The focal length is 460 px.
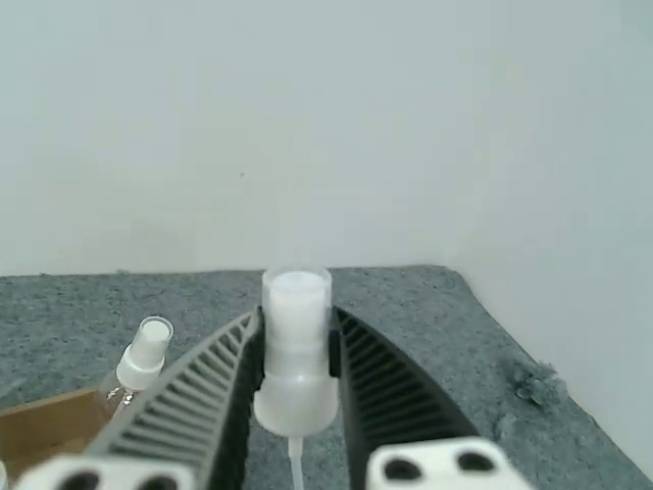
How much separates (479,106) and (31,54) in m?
0.488

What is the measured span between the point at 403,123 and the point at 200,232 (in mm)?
278

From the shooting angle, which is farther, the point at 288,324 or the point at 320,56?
the point at 320,56

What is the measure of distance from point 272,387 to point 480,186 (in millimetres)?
631

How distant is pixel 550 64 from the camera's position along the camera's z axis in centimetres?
58.2

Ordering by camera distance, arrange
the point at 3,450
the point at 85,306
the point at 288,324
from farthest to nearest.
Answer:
the point at 85,306, the point at 3,450, the point at 288,324

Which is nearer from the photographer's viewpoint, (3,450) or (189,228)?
(3,450)

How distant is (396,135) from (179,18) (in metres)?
0.281

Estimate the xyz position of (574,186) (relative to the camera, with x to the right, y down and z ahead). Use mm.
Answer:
(319, -79, 590)

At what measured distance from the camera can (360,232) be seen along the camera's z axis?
2.183 ft

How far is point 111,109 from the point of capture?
16.54 inches

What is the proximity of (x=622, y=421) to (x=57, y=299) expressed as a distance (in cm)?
64.3

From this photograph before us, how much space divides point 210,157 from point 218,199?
0.183ft

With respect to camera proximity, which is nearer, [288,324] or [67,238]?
[288,324]

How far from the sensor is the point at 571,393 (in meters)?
0.612

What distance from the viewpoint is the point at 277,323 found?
0.129 metres

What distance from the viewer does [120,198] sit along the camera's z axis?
48.2 cm

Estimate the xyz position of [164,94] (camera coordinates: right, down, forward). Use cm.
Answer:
(-14.9, -14.3, 43.0)

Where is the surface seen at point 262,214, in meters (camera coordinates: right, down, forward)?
(-0.077, -0.042, 0.570)

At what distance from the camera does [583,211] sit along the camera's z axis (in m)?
0.585

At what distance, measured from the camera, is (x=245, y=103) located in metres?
0.468

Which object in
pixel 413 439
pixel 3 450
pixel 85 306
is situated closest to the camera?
pixel 413 439

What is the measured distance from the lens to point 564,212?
23.93 inches
